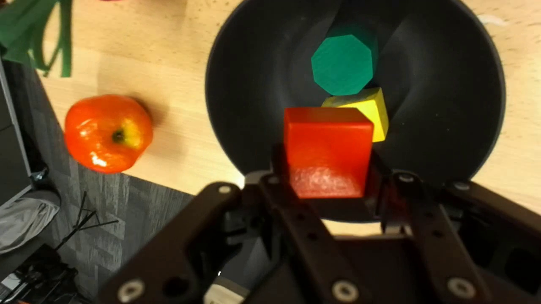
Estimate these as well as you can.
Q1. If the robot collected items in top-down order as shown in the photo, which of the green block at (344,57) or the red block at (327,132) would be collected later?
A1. The red block.

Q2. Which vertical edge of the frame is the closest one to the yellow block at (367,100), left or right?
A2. Right.

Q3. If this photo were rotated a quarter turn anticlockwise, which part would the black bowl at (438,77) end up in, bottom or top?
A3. Top.

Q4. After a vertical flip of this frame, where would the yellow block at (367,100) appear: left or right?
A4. Right.

